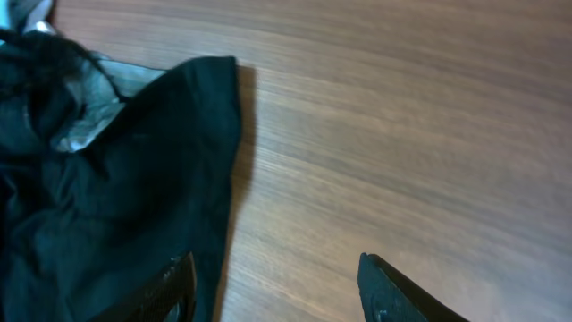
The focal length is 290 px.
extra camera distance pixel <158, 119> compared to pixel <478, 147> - 85mm.
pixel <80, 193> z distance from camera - 388mm.
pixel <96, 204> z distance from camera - 378mm.
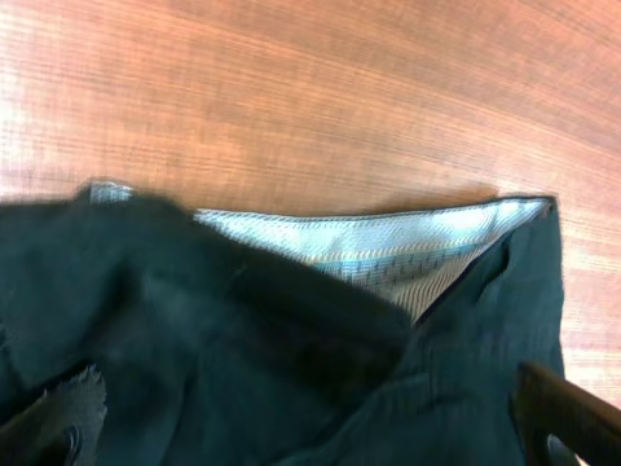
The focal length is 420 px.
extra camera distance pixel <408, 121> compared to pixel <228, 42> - 36mm.
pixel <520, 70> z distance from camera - 240mm.
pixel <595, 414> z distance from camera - 68mm.
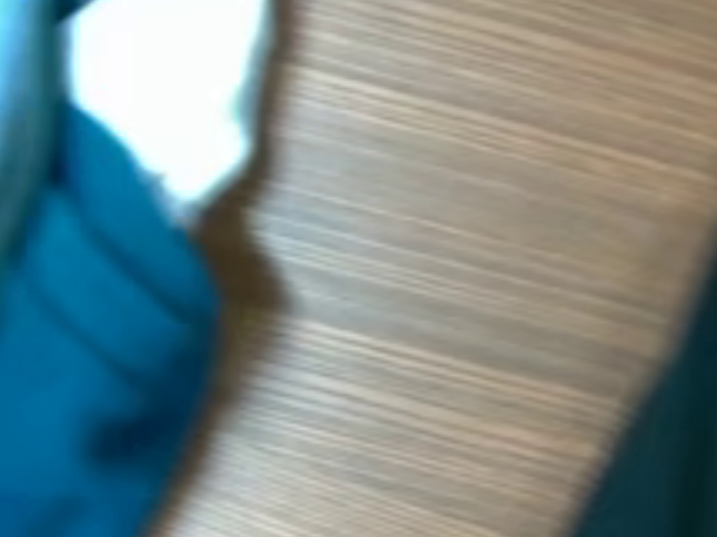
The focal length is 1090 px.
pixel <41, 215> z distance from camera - 290mm.
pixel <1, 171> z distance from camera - 287mm.
